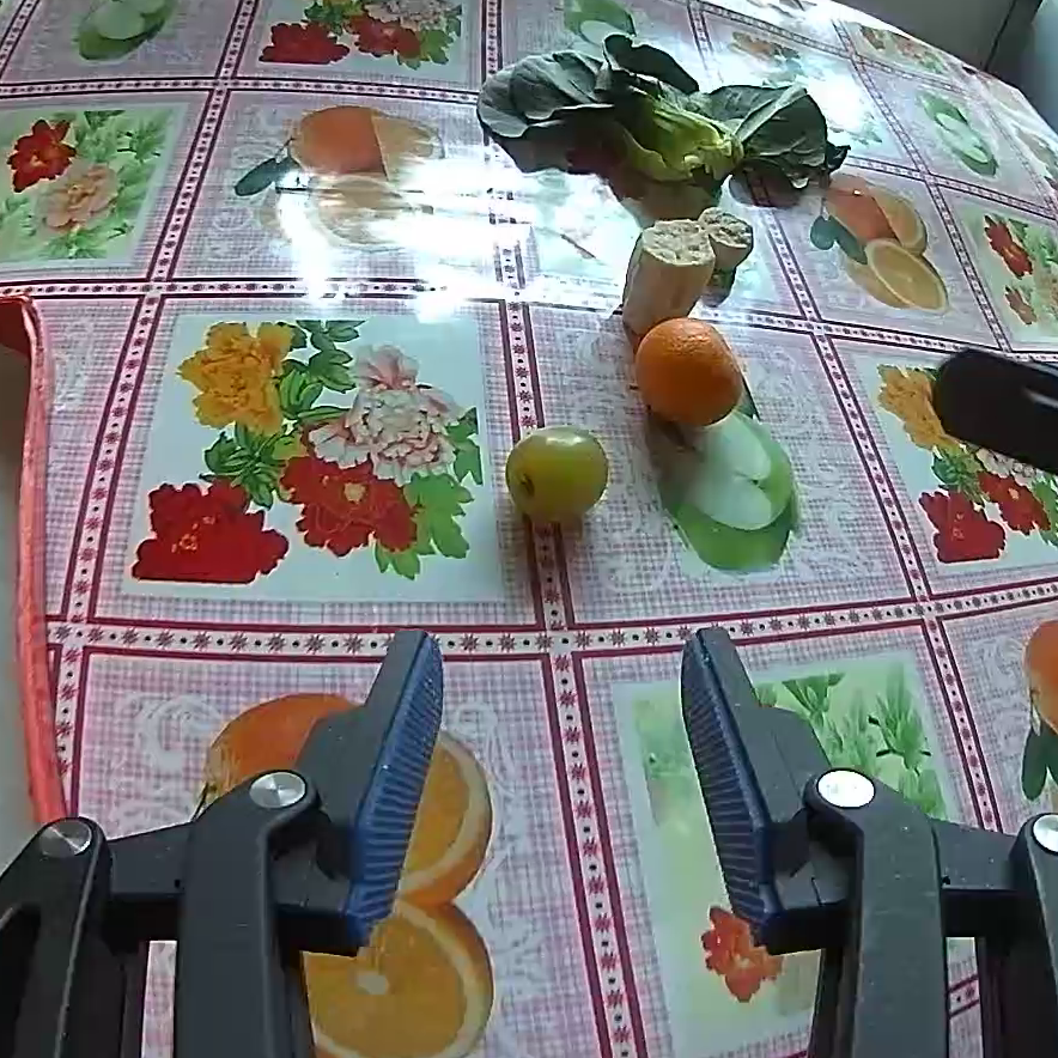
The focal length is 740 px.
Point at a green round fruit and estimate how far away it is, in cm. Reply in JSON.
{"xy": [552, 469], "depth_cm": 18.8}
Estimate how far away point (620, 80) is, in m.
0.30
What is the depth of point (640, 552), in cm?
20.3
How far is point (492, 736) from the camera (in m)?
0.16
